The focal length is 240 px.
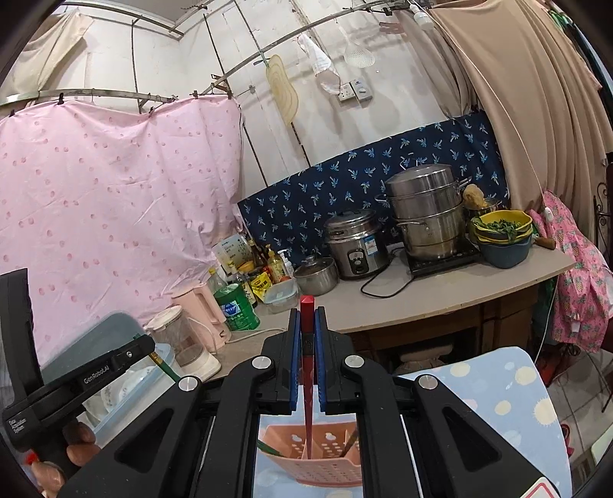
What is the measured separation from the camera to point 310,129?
116.2cm

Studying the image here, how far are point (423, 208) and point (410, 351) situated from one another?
717 mm

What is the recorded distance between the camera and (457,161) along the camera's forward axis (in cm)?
90.7

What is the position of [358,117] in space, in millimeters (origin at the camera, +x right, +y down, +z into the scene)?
(261, -731, 1070)

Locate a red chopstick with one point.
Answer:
(307, 383)

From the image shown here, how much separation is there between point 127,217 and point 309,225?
89.5 cm

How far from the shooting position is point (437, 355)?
3.305ft

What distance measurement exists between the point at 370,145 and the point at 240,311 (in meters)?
0.926

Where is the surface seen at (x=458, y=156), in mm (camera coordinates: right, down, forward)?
(715, -480, 892)

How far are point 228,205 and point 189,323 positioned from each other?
2.419 feet

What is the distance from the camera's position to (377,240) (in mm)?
942

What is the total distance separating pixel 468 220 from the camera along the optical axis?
30.60 inches

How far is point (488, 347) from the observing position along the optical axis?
28.16 inches

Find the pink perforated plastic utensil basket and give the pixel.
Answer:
(314, 456)

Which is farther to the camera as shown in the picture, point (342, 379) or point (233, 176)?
point (233, 176)

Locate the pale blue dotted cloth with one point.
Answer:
(498, 387)

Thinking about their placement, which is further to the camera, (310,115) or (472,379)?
(310,115)

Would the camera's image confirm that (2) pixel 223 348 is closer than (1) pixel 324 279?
Yes

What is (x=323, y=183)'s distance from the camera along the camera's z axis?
1.142 m

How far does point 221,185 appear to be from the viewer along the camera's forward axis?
3.748 feet
